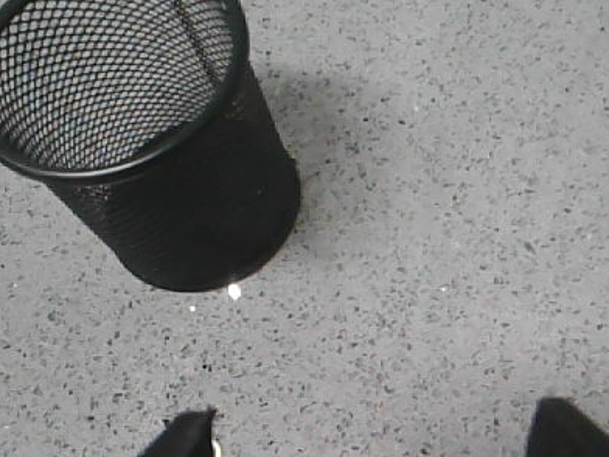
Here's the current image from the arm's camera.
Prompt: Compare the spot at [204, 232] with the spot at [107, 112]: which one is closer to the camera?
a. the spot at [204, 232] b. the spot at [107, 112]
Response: a

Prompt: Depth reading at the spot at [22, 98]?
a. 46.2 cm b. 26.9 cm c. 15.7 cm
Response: b

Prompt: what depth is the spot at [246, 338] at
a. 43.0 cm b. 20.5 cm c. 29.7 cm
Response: c

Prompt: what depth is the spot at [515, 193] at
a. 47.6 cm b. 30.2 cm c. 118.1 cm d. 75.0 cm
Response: b

